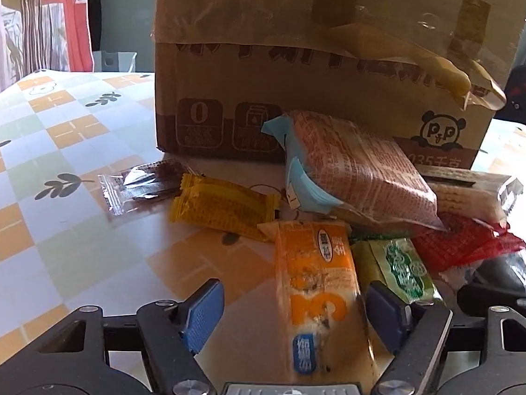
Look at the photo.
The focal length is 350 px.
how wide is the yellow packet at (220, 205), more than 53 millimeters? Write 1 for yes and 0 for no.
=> 0
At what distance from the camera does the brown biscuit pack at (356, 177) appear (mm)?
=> 184 millimeters
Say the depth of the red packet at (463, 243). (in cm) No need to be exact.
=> 20 centimeters
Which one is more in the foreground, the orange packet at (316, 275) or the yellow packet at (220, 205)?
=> The orange packet
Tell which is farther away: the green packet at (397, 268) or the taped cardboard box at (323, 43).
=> The taped cardboard box
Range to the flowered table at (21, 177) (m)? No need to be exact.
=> 0.22 meters
